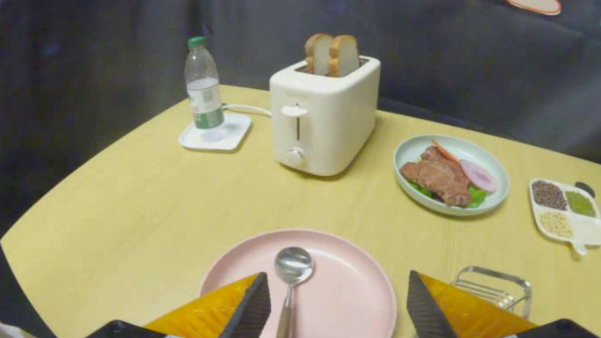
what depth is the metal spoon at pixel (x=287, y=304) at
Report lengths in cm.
27.3 centimeters

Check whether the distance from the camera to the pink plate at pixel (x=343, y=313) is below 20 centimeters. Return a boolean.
False

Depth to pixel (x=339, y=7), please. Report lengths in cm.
62.1 centimeters

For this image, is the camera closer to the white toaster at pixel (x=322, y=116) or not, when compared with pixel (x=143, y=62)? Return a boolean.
True

